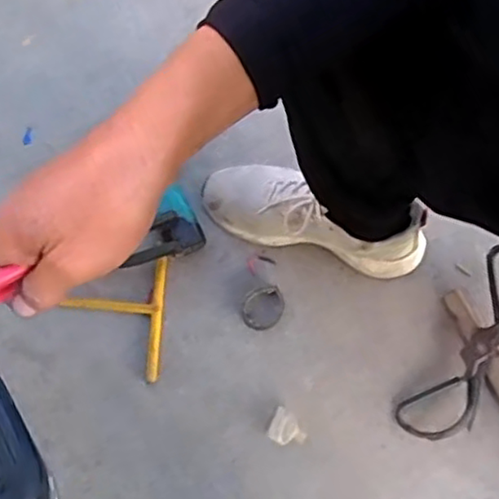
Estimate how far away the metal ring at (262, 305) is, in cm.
82.2
